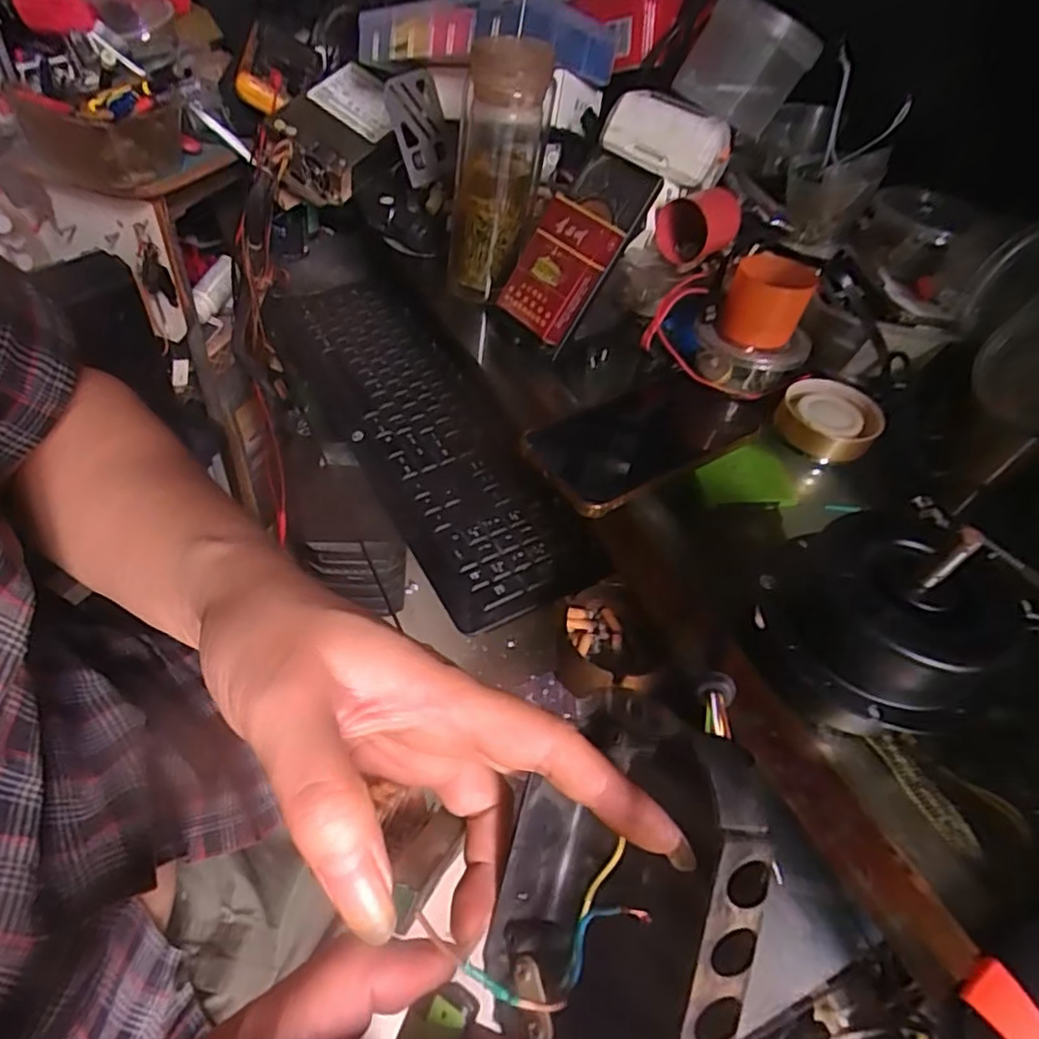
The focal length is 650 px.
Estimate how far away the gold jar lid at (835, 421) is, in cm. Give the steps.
Endpoints: (772, 421), (885, 421)
Physical span ≈ 8.0 cm
Apparent span = 885 − 772 = 113 px
Distance = focal length × physical span / apparent span = 650 × 8.0 / 113 = 46.0 cm
